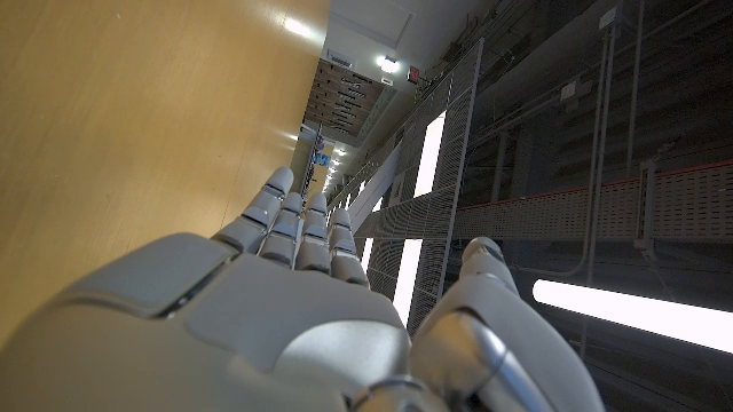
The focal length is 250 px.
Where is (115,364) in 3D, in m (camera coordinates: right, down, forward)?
(-0.042, 0.024, 0.043)

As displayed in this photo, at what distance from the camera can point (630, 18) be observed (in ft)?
5.671

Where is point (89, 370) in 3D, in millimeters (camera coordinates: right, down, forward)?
(-45, 24, 42)

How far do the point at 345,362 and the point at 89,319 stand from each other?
4.9 cm

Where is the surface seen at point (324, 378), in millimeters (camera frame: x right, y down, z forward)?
(-8, 33, 54)

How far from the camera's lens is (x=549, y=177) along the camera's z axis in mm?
2421

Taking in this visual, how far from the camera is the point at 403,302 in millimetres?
2308

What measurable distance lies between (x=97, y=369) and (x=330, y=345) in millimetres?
40

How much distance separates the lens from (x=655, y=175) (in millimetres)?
1279

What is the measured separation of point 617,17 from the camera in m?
1.690

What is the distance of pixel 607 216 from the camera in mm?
1491

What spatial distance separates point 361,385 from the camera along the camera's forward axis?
5.6 centimetres

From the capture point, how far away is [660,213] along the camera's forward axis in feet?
4.169

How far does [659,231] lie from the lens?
4.116ft

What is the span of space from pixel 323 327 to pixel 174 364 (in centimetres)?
2.8
